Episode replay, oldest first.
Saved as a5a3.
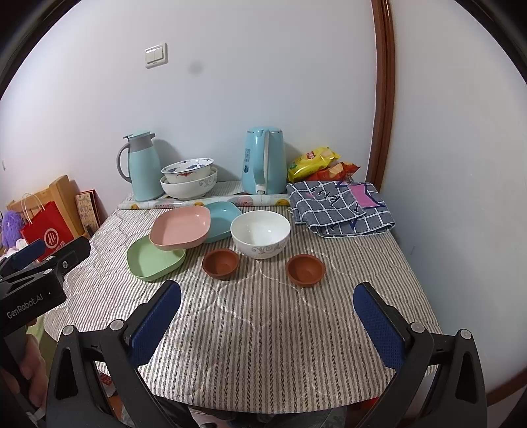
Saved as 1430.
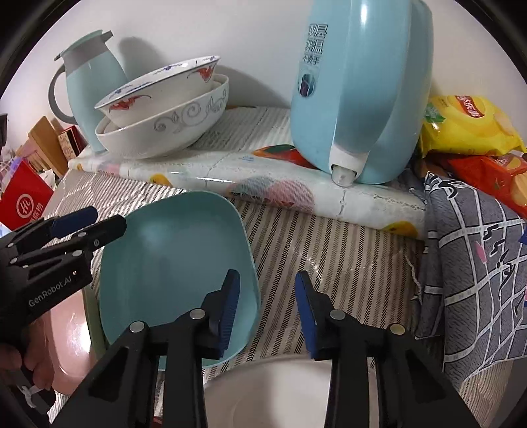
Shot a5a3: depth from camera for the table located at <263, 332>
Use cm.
29.2 centimetres
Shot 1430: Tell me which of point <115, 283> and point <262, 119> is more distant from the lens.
Point <262, 119>
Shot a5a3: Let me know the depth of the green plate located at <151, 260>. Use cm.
41.1 centimetres
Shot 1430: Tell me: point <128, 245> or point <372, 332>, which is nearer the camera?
Point <372, 332>
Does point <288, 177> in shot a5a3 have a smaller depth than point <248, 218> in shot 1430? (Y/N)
N
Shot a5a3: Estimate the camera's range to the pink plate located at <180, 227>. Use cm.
45.9 centimetres
